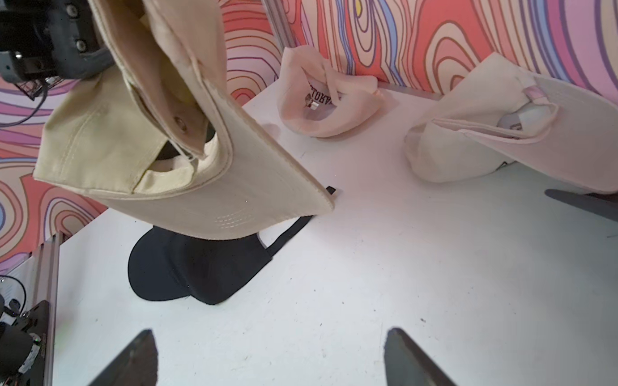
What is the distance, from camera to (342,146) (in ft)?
1.718

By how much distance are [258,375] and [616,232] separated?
36.8 centimetres

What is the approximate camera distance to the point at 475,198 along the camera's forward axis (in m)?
0.384

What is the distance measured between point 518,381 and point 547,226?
0.488 ft

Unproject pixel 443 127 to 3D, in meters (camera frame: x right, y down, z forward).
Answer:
(0.150, -0.071, 0.359)

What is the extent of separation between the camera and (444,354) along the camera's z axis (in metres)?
0.293

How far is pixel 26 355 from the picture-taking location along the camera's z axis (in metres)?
0.409

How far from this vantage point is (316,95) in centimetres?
60.6

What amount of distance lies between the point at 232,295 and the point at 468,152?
33.4 cm

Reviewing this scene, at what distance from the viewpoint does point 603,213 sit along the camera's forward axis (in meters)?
0.283

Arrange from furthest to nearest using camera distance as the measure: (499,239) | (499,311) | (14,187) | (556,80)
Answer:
(14,187) → (556,80) → (499,239) → (499,311)

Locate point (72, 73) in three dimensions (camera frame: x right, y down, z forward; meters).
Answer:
(-0.173, -0.081, 0.196)

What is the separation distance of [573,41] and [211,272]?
515mm

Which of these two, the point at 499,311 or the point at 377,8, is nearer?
the point at 499,311

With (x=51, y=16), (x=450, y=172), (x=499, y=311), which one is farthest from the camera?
(x=450, y=172)

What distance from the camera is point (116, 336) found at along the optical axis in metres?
0.413

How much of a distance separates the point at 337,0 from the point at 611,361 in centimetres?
61.9

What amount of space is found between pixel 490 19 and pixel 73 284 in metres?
0.785

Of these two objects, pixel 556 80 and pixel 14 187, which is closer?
pixel 556 80

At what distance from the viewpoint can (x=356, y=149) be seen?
508 millimetres

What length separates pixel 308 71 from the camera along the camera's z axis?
1.936 ft

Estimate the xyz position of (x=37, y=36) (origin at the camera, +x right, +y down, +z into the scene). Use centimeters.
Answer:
(-19.3, -10.4, 18.7)

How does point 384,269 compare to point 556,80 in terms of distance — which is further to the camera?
point 556,80
